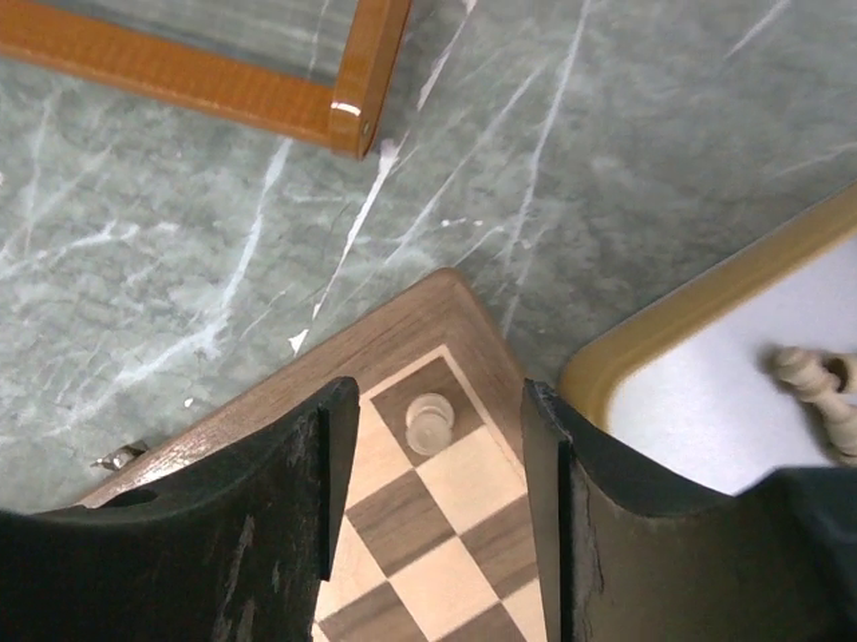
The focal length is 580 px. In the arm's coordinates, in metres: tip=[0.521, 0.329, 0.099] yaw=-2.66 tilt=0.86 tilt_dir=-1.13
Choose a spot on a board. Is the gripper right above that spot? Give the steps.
Board: at (399, 335)
Spot straight below the gripper: (439, 367)
Gap right in the image: about -0.015 m
Gap up in the image: about 0.012 m
Image right, in the arm's axes = (cos(yaw), sin(yaw)) = (cos(-2.66), sin(-2.66)) = (-0.886, -0.463)
Image up, in the arm's axes = (-sin(yaw), cos(yaw)) = (0.463, -0.886)
Move = gap right * image right + gap up * image up = -0.015 * (-0.886, -0.463) + 0.012 * (0.463, -0.886) = (0.019, -0.004) m
Target = tip + move = (0.521, 0.329) + (0.019, -0.004) = (0.540, 0.325) m
Length of the move = sqrt(0.019^2 + (-0.004)^2) = 0.019 m
Lined up (within 0.02 m)? 0.019 < 0.02, so yes
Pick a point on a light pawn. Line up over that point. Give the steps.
Light pawn: at (429, 423)
Spot straight below the gripper: (439, 367)
Gap right in the image: about -0.004 m
Gap up in the image: about -0.018 m
Image right, in the arm's axes = (cos(yaw), sin(yaw)) = (cos(-2.66), sin(-2.66)) = (-0.886, -0.463)
Image up, in the arm's axes = (-sin(yaw), cos(yaw)) = (0.463, -0.886)
Move = gap right * image right + gap up * image up = -0.004 * (-0.886, -0.463) + (-0.018) * (0.463, -0.886) = (-0.005, 0.018) m
Target = tip + move = (0.521, 0.329) + (-0.005, 0.018) = (0.516, 0.347) m
Length of the move = sqrt((-0.005)^2 + 0.018^2) = 0.019 m
Already lined up (within 0.02 m)? 0.019 < 0.02, so yes
